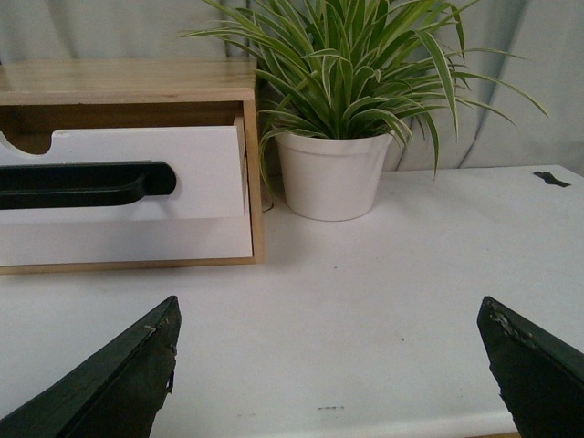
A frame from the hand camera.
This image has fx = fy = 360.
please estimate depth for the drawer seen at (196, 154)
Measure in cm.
28.8 centimeters
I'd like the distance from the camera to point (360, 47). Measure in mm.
416 millimeters
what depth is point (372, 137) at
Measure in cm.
46.3 centimeters
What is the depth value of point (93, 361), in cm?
7.2 centimeters
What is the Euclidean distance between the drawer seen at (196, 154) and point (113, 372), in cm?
23.7 centimeters
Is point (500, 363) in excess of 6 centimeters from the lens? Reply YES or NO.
YES
